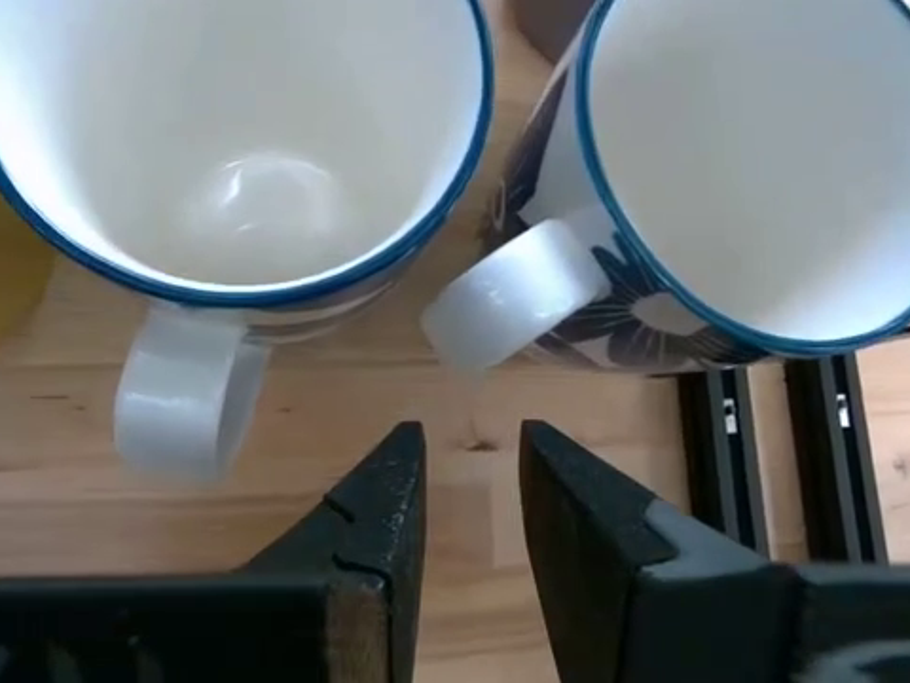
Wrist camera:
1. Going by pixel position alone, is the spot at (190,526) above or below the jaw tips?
Below
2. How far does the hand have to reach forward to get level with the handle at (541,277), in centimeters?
1 centimeter
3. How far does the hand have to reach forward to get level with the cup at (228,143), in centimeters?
9 centimeters
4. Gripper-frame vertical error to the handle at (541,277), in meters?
0.03 meters up
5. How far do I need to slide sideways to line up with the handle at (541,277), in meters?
0.01 meters to the right
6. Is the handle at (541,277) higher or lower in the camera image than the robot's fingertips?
Higher
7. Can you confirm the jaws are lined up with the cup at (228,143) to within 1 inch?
Nope
